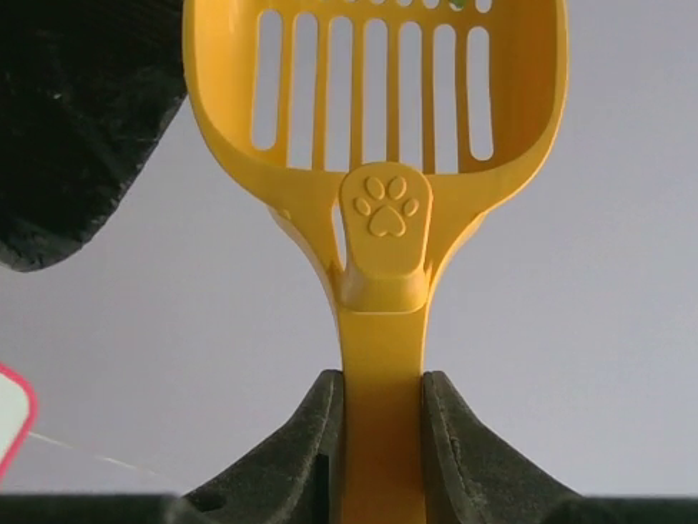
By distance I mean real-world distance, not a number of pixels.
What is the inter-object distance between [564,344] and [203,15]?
0.478 m

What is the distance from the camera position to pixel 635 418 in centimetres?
60.3

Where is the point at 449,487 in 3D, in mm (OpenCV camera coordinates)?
(12, 26, 70)

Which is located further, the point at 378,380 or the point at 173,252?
the point at 173,252

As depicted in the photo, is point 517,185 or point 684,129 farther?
point 684,129

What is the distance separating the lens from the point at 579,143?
0.478 m

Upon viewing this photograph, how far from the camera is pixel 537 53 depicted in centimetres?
17.2

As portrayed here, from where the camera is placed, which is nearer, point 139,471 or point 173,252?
point 173,252

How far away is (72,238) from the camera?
246mm

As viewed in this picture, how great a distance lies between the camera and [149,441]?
0.630 metres

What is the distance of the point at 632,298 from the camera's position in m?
0.536

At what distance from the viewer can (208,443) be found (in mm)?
621

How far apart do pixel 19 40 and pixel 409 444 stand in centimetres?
28.2

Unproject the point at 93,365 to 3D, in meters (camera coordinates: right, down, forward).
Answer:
(-0.236, 0.097, 0.586)

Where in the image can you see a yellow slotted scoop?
(379,78)

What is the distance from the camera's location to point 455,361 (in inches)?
22.66

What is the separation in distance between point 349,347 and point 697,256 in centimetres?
48.9

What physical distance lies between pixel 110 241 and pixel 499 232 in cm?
31.6
